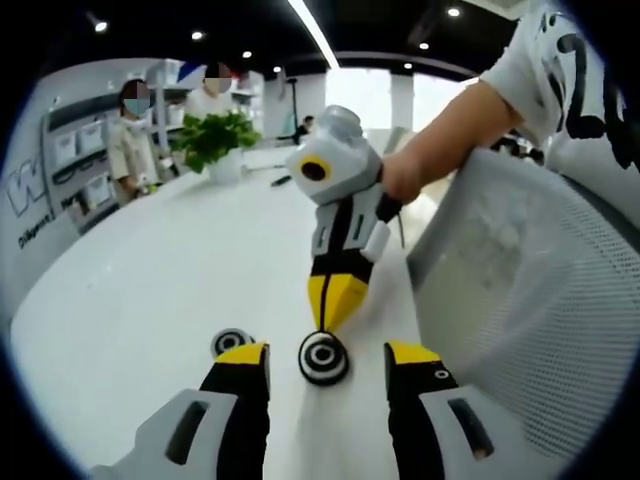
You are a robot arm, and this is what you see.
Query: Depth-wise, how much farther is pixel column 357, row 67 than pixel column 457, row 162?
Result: 341.0 centimeters
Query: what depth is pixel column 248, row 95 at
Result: 316.5 centimeters
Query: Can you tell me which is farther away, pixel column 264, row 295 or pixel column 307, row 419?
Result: Pixel column 264, row 295
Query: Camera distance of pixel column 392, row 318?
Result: 21.0 centimeters
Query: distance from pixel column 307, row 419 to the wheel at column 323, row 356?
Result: 5.7 centimeters
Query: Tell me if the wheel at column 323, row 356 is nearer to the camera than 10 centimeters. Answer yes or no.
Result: No
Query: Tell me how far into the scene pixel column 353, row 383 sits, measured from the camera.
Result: 15.2 centimeters
